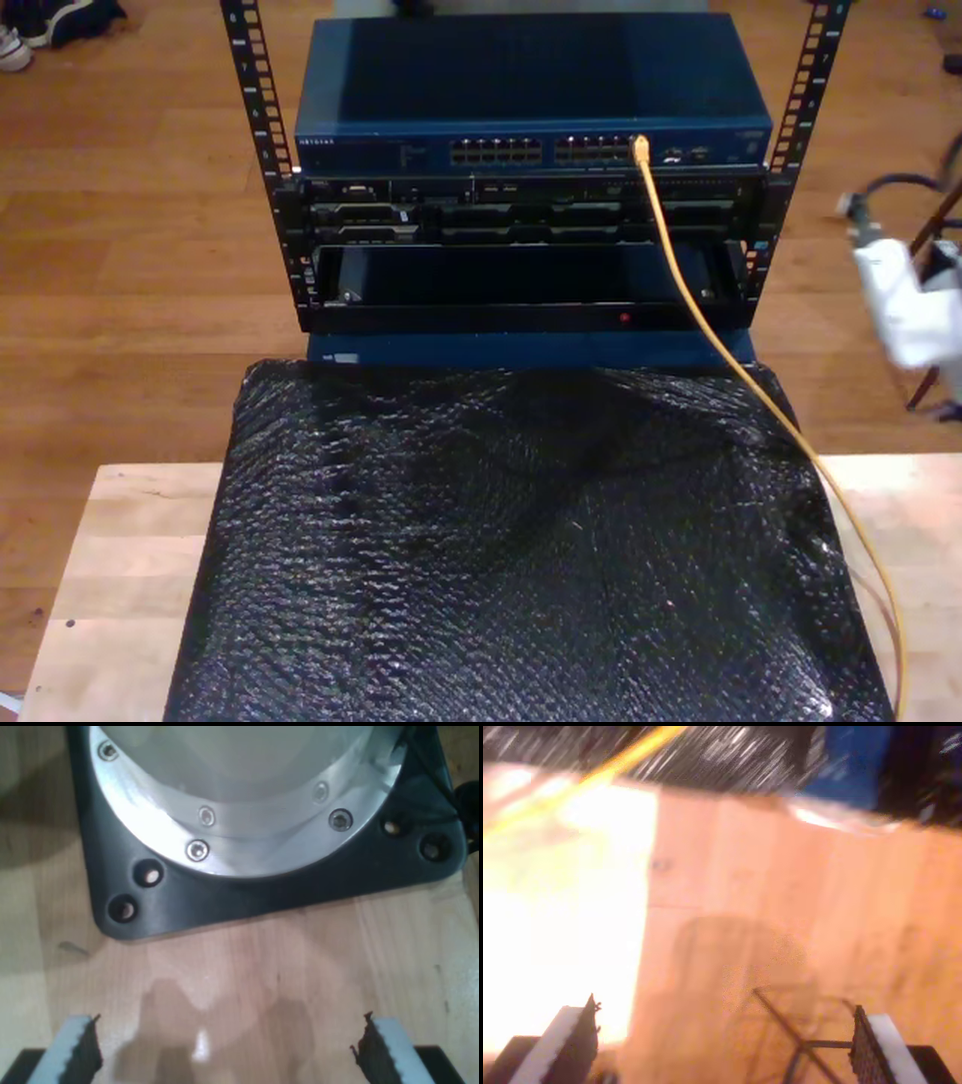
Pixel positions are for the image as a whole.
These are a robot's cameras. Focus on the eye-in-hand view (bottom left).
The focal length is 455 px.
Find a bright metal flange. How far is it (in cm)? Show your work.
Pixel: (247, 838)
Endpoints: (108, 802), (382, 802)
Span in pixels = 382 − 108 = 274 px
Physical span ≈ 10.2 cm
Depth = focal length × physical span ÷ span in pixels = 455 × 10.2 ÷ 274 = 16.9 cm
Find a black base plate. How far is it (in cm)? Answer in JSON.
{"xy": [247, 898], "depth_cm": 17.6}
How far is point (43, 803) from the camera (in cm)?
19.4
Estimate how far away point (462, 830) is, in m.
0.171
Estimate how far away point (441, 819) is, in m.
0.172
